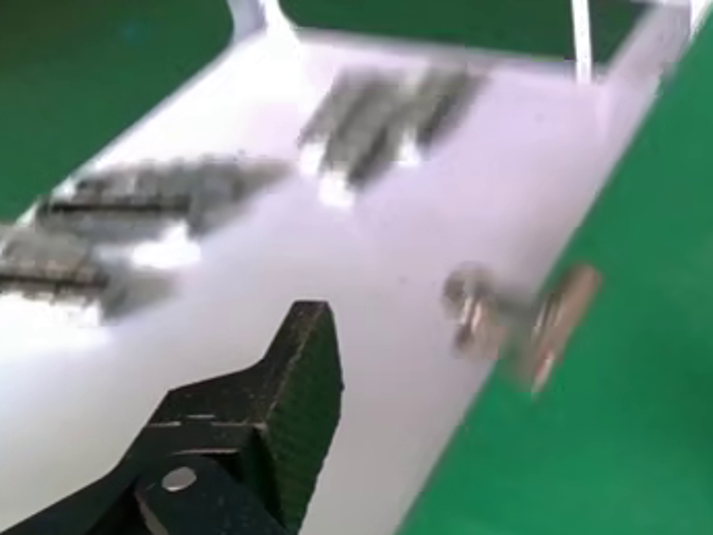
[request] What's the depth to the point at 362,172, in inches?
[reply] 26.0 inches
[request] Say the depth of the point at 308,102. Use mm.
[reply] 754 millimeters
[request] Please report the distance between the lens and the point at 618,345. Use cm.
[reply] 37.8 centimeters
